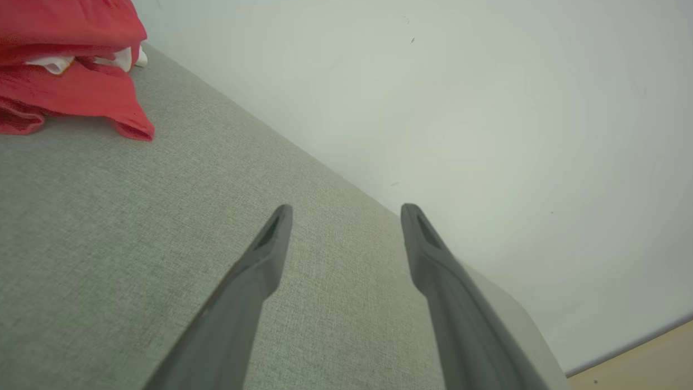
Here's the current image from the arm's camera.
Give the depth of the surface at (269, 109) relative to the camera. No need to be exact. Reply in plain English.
Maybe 58 centimetres.

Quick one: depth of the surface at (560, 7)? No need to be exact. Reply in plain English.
Looks like 50 centimetres.

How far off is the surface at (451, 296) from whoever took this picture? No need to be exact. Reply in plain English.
7 centimetres, roughly.

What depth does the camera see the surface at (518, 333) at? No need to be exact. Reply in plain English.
Its depth is about 50 centimetres.

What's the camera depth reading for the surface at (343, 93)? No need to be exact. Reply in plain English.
Looks like 57 centimetres.

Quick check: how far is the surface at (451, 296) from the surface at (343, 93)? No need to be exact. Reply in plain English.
That's roughly 56 centimetres.

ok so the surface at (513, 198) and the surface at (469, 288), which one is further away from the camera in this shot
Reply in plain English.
The surface at (513, 198) sits farther back.

